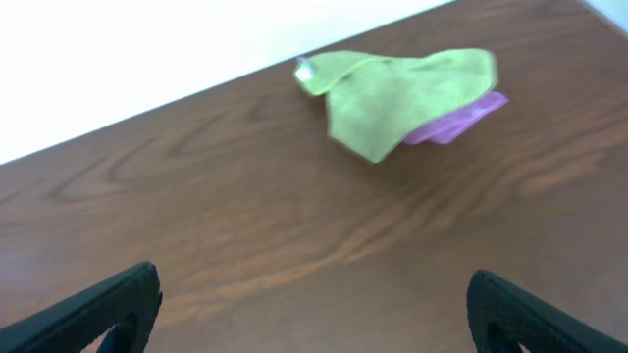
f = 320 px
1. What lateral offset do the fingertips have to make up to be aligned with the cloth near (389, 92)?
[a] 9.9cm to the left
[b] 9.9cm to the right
[b] 9.9cm to the right
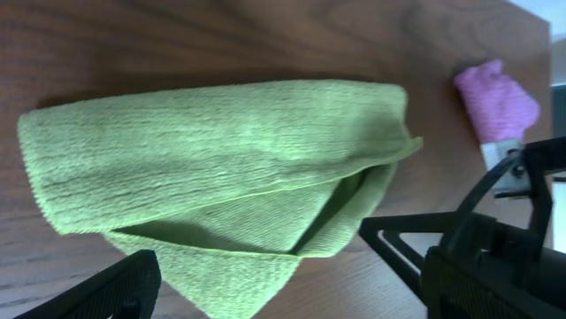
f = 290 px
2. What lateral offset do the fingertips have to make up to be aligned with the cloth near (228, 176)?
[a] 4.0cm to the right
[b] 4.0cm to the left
[b] 4.0cm to the left
